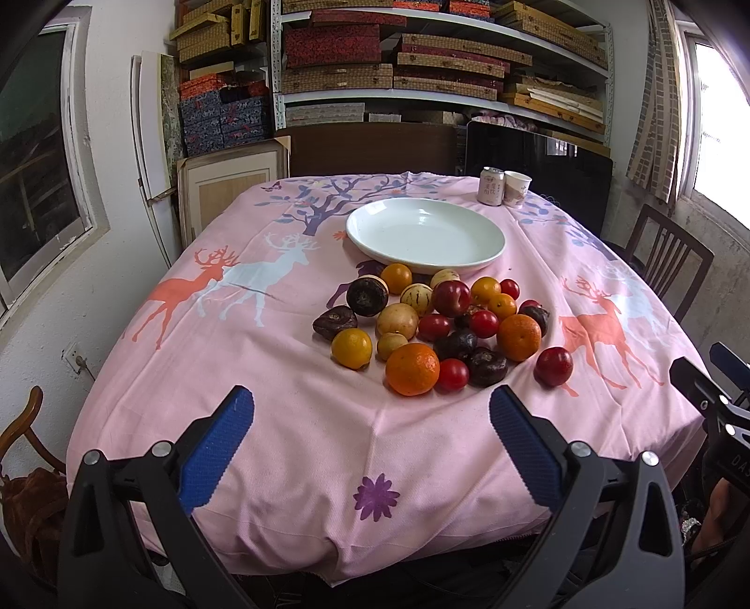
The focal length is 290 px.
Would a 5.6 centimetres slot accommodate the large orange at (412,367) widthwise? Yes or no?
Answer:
Yes.
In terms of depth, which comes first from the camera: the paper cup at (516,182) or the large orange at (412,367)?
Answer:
large orange
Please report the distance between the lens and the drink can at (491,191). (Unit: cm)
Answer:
62.1
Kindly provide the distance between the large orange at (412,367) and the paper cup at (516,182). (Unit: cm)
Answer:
60.3
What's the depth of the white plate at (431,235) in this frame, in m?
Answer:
0.475
